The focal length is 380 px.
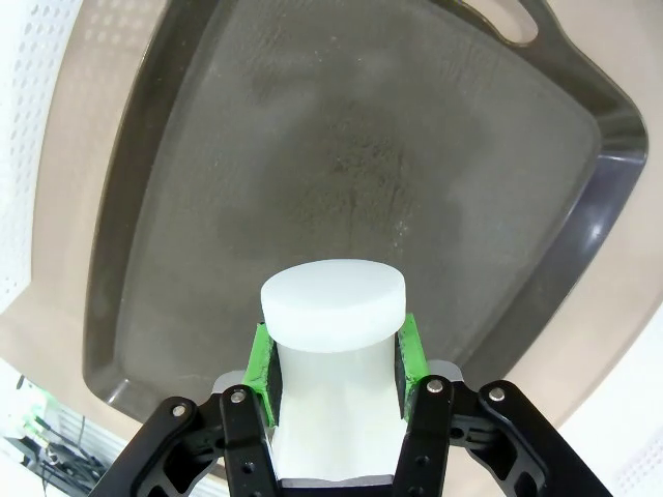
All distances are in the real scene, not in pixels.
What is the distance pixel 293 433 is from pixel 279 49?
7.28 inches

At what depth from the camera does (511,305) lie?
0.766 ft

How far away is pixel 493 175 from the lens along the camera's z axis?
0.200m

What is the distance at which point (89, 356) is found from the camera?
24.9 centimetres

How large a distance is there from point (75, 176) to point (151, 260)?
0.085m

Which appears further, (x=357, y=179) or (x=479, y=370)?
(x=479, y=370)

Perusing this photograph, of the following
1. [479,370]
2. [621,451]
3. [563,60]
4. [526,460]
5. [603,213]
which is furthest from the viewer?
[621,451]

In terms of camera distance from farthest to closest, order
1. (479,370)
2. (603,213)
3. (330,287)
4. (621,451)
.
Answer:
(621,451)
(479,370)
(603,213)
(330,287)

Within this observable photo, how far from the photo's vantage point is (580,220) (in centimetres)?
20.2

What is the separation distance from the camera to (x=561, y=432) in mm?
290

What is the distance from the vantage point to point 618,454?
0.313m

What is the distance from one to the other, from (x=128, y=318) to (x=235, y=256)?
109mm

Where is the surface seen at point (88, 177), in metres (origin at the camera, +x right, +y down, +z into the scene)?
(-0.168, -0.056, 0.218)

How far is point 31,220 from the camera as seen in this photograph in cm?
23.1

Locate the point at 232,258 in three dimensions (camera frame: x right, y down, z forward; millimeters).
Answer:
(-63, 0, 233)

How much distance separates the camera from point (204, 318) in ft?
0.833

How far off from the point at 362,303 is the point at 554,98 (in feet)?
0.559

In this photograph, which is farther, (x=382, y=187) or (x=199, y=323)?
(x=199, y=323)

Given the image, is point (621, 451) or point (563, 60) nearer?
point (563, 60)

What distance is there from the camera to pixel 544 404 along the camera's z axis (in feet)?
0.902

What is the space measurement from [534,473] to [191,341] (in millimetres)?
248

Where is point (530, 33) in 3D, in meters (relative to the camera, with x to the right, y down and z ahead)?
(0.105, -0.118, 0.154)

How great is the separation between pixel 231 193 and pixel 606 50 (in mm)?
254
